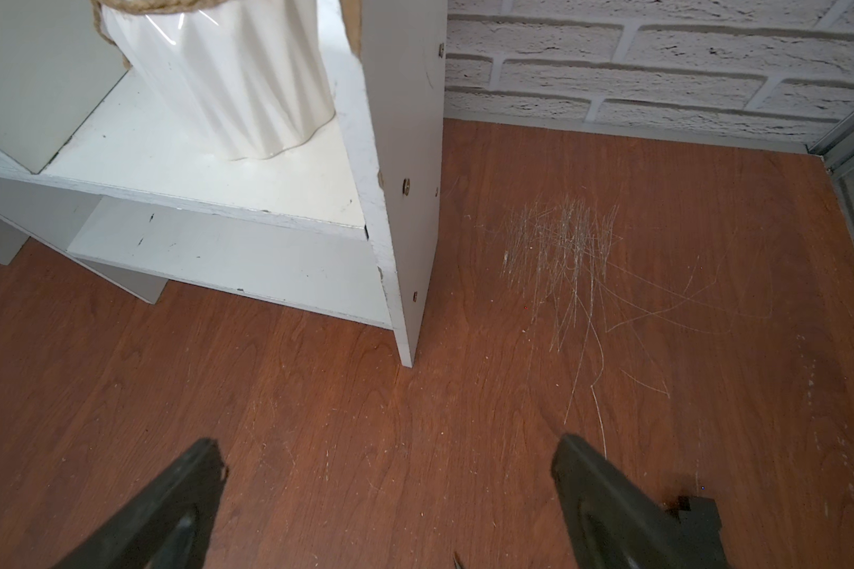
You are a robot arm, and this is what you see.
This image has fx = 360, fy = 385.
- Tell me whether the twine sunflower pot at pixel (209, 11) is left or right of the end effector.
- Left
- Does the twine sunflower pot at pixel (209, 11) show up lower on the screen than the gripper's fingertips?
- No
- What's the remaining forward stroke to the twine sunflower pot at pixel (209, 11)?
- 9 cm
